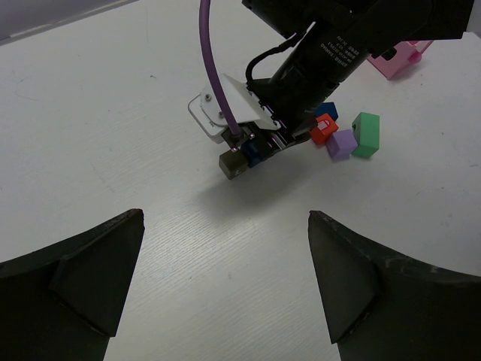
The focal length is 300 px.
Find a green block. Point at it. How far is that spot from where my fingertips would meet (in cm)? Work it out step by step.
Where the fingertips would meet: at (224, 216), depth ≈ 14.9 cm
Green block: at (366, 123), depth ≈ 43.6 cm
Ahead = object depth − fingertip depth = 43.6 − 14.9 = 28.7 cm
Right of the fingertips ≈ 20.1 cm
Down from the fingertips ≈ -10.5 cm
Distance = √(ahead² + right² + down²) = √(28.7² + 20.1² + (-10.5)²) = 36.6 cm
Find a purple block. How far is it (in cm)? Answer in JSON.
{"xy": [341, 143], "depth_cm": 41.9}
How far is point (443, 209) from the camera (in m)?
0.427
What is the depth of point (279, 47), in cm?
28.5
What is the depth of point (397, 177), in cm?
44.0
